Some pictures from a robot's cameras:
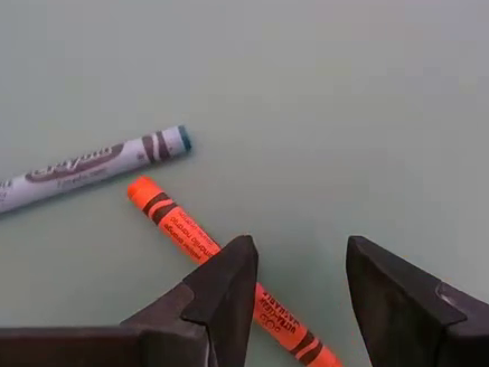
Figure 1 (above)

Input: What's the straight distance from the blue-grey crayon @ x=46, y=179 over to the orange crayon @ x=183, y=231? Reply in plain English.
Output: Looks like 46 millimetres.
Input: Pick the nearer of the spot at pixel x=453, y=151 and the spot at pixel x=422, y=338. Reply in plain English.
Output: The spot at pixel x=422, y=338 is nearer.
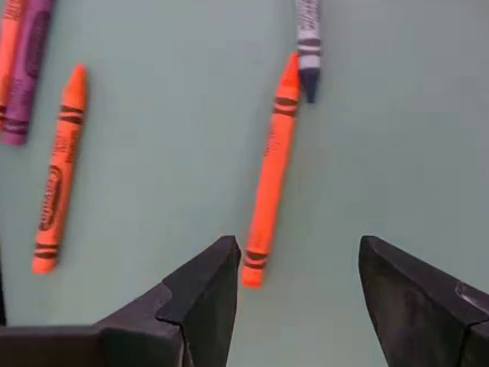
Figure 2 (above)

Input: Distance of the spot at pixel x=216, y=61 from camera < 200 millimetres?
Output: yes
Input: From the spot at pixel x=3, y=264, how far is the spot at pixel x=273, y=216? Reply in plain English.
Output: It comes to 123 millimetres.
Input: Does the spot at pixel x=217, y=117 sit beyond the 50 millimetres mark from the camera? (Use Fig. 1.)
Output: yes
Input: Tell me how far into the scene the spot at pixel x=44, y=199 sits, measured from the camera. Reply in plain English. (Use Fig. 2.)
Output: About 159 millimetres.
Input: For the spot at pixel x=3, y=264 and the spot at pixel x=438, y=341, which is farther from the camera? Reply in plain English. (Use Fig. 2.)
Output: The spot at pixel x=3, y=264 is deeper.
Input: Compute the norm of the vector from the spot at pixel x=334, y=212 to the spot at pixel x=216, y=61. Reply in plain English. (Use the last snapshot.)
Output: 75 millimetres or so.
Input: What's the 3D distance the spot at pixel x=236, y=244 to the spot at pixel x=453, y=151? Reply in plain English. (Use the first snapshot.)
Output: Close to 75 millimetres.
